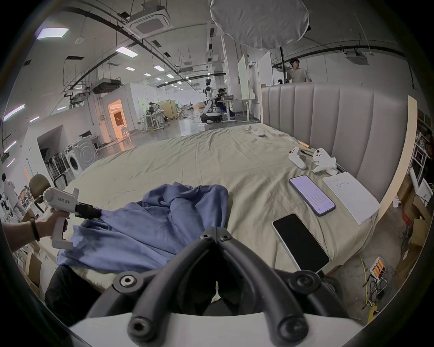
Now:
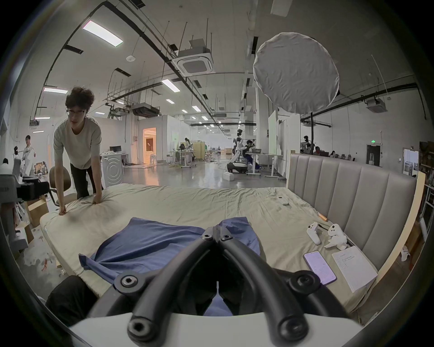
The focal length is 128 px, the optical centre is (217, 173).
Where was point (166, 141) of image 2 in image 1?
[133, 109]
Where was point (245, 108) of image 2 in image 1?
[212, 58]
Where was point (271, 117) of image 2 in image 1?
[241, 63]
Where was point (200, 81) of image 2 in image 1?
[159, 40]
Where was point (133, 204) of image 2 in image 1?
[105, 173]
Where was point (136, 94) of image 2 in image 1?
[92, 72]
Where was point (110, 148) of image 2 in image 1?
[80, 137]
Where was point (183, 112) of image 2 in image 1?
[147, 76]
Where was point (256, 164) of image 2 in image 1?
[231, 111]
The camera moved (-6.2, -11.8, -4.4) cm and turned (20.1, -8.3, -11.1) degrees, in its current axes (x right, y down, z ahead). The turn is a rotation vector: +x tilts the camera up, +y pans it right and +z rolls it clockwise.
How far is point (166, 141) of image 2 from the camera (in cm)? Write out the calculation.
Same point in image 1: (133, 109)
Lens distortion: too large to triangulate
Estimated depth ≈ 702.6 cm
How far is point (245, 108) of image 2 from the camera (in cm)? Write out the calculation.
Same point in image 1: (212, 58)
Lens distortion: too large to triangulate
Estimated depth ≈ 708.9 cm
